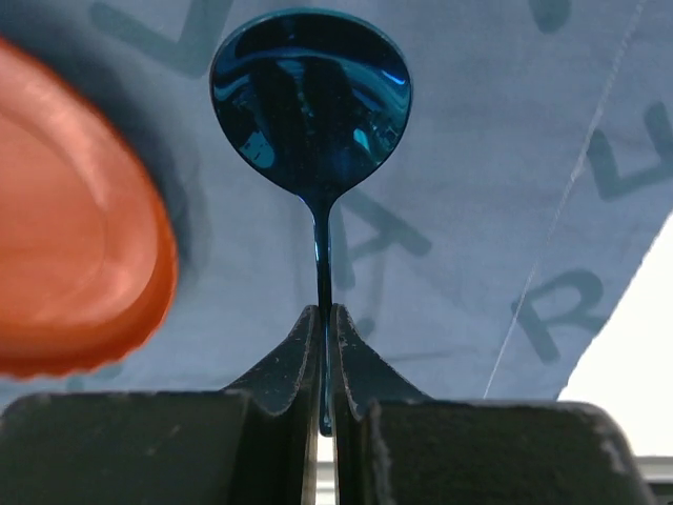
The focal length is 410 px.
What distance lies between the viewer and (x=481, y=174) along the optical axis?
16.9 cm

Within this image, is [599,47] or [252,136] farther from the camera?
[599,47]

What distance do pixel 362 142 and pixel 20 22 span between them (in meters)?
0.117

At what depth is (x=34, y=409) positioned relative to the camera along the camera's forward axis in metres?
0.033

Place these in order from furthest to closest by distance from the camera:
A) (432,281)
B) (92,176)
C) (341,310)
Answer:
(432,281), (92,176), (341,310)

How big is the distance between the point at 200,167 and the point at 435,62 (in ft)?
0.316

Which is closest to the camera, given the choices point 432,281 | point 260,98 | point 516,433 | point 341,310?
point 516,433

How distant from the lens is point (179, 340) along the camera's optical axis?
0.220m

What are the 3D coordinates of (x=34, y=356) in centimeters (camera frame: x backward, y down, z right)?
(-20.9, 5.1, -15.5)

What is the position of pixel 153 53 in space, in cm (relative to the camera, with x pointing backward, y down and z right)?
(-13.8, -6.9, -6.2)

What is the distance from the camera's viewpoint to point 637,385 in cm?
26.1

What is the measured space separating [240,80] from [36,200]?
11.5 centimetres

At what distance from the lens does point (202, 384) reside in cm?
24.2

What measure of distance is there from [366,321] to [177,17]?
0.511 feet

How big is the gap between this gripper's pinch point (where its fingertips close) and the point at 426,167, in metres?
0.071

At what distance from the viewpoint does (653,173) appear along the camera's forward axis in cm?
17.1

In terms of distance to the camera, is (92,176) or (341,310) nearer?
(341,310)

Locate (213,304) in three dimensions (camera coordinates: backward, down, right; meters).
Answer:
(-0.205, 0.024, -0.061)

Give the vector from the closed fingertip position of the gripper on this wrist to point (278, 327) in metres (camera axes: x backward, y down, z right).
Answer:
(-0.068, 0.018, -0.027)

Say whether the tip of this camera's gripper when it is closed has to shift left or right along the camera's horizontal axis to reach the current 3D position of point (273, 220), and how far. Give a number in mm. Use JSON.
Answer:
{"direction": "left", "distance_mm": 23}

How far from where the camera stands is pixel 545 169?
6.65 inches

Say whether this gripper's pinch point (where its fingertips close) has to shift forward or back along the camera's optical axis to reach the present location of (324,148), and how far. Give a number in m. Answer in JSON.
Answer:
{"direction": "back", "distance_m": 0.029}

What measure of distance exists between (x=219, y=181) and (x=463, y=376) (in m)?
0.181

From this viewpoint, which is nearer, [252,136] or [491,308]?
[252,136]

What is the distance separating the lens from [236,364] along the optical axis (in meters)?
0.233

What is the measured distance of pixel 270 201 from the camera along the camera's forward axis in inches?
6.81

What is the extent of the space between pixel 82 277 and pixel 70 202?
0.041m
